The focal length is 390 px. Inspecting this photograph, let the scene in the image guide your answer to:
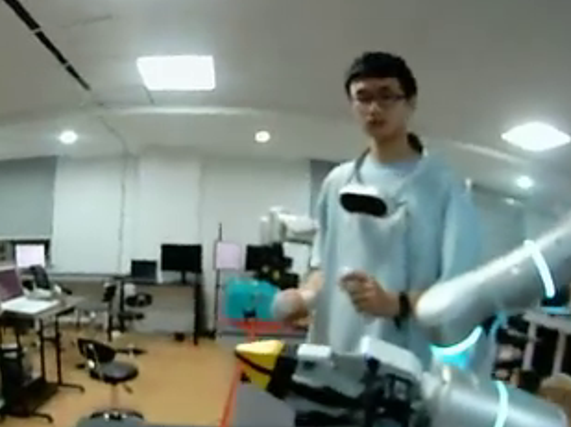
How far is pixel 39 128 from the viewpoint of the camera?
3745 millimetres

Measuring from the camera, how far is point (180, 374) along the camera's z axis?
322.5 cm

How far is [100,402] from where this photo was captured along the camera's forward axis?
237.2 centimetres

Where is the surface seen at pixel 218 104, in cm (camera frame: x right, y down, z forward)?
(-63.5, -112.3, 383.6)

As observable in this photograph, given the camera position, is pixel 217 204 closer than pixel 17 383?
No

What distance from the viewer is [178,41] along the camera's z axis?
8.323 feet

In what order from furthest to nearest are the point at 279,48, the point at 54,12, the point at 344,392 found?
the point at 279,48, the point at 54,12, the point at 344,392

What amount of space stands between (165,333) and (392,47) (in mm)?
4145

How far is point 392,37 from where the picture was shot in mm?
2471

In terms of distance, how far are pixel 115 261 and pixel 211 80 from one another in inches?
106.84

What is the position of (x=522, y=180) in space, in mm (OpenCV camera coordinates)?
(3532, -677, 5104)

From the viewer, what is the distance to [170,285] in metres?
4.28

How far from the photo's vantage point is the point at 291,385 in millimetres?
357

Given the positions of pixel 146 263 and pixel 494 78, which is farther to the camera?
pixel 146 263

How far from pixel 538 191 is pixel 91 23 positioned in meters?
6.20

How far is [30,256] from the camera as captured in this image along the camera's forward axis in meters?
4.36

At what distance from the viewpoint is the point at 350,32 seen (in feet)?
8.04

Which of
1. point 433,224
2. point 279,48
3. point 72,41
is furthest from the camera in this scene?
point 279,48

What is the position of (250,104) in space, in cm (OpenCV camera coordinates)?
(-32.5, -111.8, 387.3)

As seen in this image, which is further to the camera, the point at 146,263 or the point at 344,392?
the point at 146,263

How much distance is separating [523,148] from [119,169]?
205.73 inches

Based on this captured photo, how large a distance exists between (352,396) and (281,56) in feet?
9.41

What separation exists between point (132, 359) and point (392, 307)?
344.6 cm
